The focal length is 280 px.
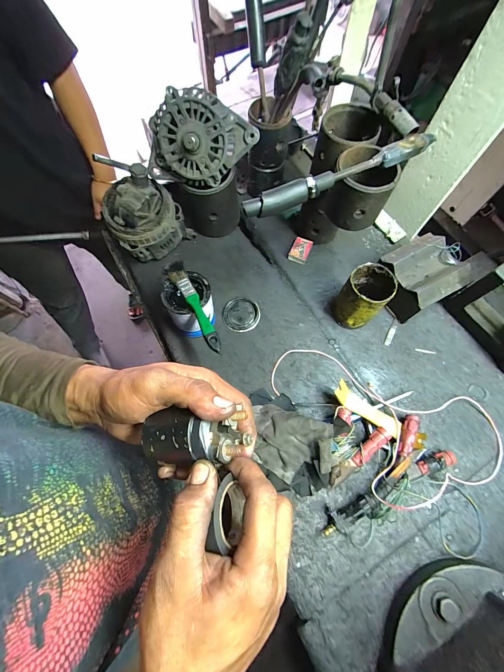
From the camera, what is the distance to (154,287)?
2.025ft

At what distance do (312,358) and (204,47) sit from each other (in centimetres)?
263.3

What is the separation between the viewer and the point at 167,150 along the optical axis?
0.476 meters

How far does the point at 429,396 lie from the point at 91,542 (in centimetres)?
53.3

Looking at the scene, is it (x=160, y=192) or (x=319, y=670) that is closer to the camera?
(x=319, y=670)

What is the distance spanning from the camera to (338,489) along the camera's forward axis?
0.459 metres

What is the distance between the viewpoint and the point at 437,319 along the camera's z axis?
0.562 m

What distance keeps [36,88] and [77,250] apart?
107.9cm

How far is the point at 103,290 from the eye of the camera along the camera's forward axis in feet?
5.298

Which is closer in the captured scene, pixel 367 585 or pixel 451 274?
pixel 367 585

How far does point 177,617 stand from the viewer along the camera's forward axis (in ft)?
0.502

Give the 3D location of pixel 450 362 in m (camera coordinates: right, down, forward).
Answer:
(0.376, 0.050, 0.532)

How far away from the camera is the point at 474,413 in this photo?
49.6cm

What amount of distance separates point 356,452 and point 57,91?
3.132 ft

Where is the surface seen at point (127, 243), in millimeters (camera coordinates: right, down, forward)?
(-246, -183, 555)

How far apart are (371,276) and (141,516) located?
48.7 centimetres

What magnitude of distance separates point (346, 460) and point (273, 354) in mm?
218

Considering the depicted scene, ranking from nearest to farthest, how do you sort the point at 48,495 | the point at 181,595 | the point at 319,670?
the point at 181,595 → the point at 48,495 → the point at 319,670

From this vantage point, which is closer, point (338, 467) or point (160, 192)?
point (338, 467)

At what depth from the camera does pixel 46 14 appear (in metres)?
0.536

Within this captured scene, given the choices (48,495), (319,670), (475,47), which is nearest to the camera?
(48,495)

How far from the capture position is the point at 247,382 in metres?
0.527

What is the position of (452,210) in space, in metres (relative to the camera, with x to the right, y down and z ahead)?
(0.659, -0.412, 0.923)
